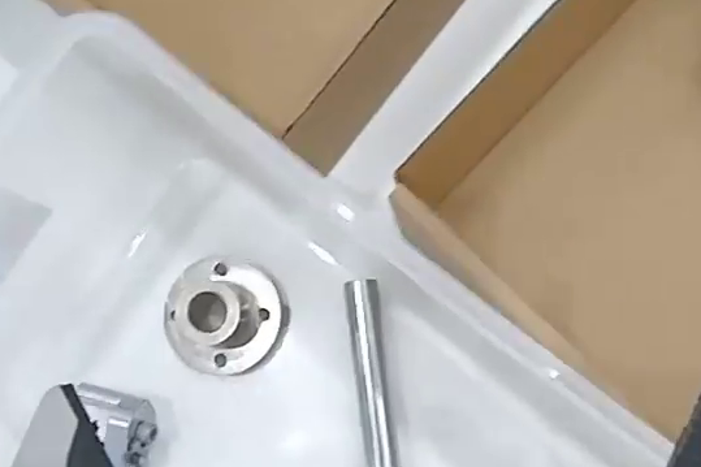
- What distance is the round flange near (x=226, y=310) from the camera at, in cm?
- Around 28.9 centimetres.
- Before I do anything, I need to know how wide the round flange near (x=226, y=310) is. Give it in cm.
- I'd estimate 5.4 centimetres.
